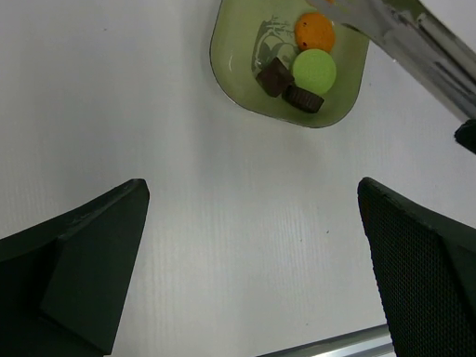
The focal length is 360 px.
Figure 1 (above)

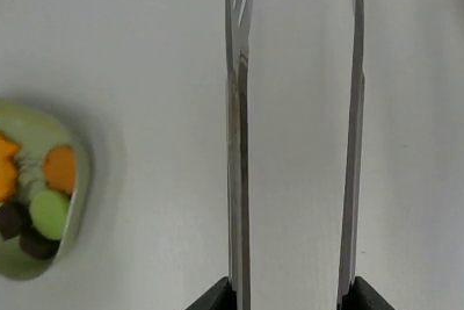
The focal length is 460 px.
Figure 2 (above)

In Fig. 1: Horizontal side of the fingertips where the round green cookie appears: right
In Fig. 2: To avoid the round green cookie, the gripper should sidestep right.
